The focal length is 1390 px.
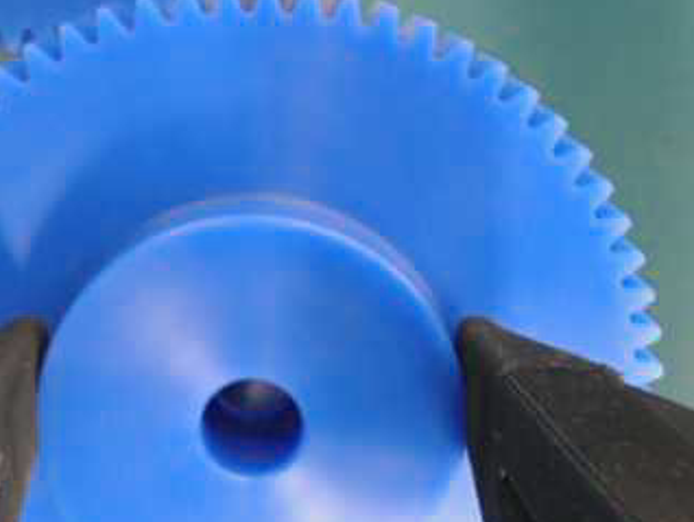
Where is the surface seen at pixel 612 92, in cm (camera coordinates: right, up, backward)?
(4.6, 2.9, -24.4)

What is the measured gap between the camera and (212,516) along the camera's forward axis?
15.5 cm

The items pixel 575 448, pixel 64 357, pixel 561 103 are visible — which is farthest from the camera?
pixel 561 103

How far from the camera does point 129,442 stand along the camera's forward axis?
0.502ft

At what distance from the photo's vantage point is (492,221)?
16.0cm

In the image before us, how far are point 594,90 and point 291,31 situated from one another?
10.4 centimetres

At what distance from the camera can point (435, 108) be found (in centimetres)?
15.6

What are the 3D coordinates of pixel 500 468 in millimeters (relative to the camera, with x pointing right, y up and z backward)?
(15, -21, -138)

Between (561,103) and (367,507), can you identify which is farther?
(561,103)

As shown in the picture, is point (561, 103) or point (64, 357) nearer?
point (64, 357)

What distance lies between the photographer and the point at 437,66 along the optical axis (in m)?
0.155

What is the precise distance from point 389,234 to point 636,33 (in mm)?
102

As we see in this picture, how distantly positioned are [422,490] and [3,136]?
6.2 centimetres

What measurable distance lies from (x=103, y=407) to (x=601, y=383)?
0.054 metres

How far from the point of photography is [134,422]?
152mm

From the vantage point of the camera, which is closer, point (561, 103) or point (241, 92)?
point (241, 92)

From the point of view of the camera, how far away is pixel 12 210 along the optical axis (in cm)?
15.8

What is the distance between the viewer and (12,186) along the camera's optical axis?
0.515ft

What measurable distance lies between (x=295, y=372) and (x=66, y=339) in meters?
0.025

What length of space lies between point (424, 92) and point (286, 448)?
1.68 inches

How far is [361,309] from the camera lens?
0.489 feet

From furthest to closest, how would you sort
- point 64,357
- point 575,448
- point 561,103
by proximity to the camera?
point 561,103, point 64,357, point 575,448

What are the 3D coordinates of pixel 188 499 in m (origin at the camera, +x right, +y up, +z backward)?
(-0.018, -0.027, -0.155)
